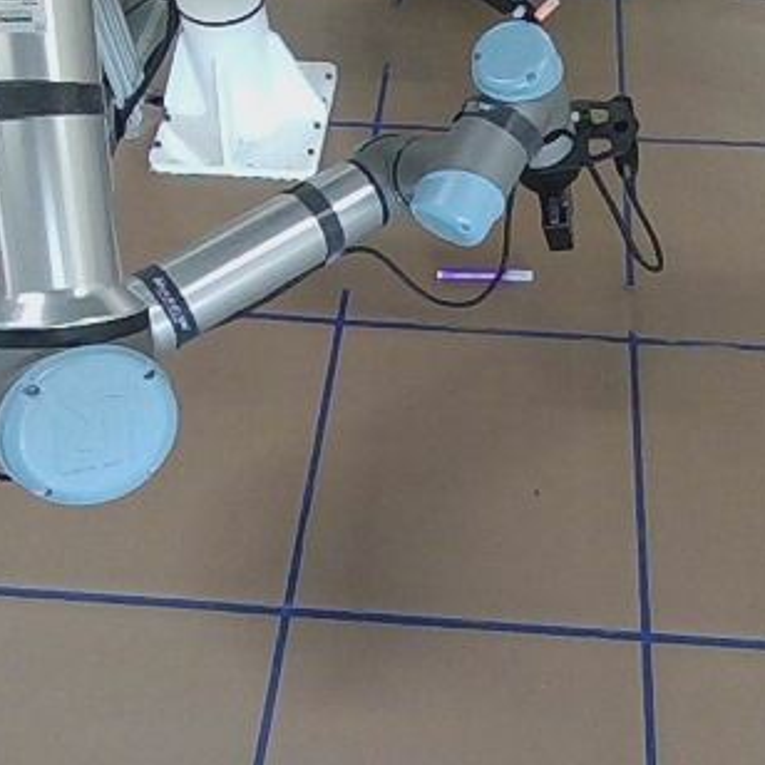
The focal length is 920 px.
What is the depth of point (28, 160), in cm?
59.1
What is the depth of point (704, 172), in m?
1.42
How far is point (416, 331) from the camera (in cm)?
124.6
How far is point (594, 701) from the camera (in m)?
0.97
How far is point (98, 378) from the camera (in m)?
0.61
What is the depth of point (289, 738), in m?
0.95
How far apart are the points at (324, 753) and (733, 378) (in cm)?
67.8
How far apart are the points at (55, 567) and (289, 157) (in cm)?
68.6
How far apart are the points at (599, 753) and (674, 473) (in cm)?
34.2
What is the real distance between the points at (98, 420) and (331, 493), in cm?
51.2
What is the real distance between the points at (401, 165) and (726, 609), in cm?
60.5
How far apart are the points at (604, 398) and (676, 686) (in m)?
0.37
